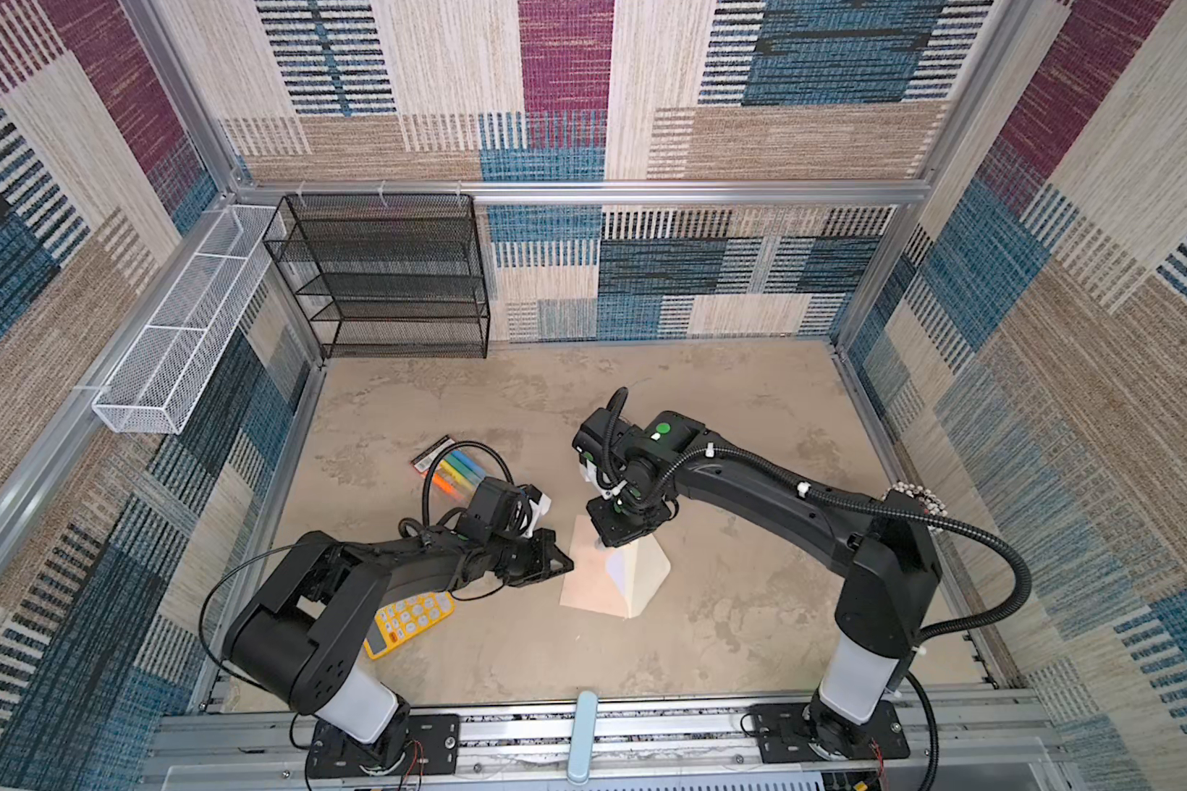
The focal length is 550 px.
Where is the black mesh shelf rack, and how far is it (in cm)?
(374, 275), 111.2 cm
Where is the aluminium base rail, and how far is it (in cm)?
(710, 746), 75.0 cm
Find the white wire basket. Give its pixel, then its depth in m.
(153, 388), 0.711 m
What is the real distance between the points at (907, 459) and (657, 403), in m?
0.483
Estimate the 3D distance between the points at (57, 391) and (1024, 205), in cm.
125.5
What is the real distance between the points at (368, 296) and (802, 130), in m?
0.870
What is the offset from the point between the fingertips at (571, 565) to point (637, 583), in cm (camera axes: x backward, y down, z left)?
-0.7, 3.1, -10.7
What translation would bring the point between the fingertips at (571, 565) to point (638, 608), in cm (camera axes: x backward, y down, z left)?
2.2, 6.1, -10.4
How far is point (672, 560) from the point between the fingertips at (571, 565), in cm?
16.2
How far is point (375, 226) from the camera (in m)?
1.029
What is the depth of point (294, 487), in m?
1.019
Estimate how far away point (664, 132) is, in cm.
89.9
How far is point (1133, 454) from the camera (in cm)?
63.0
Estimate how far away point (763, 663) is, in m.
0.816
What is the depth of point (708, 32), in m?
0.779
